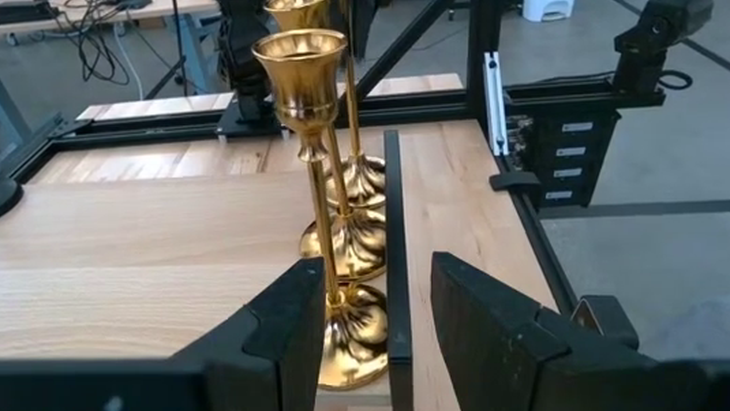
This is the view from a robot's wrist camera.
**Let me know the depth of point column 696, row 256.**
1.563 m

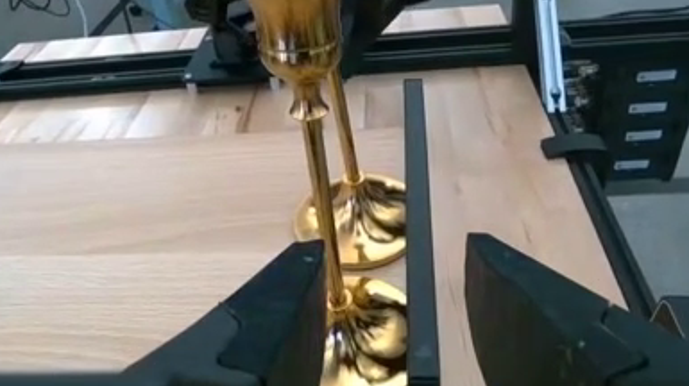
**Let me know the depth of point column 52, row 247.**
0.314 m

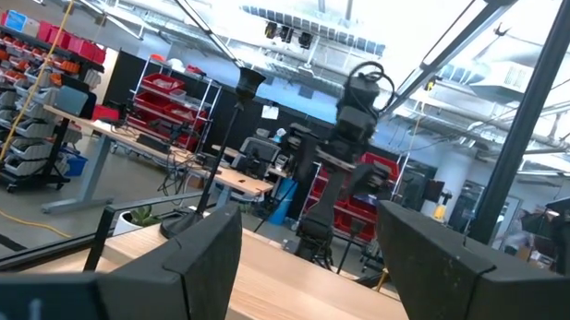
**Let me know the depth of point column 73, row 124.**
2.771 m

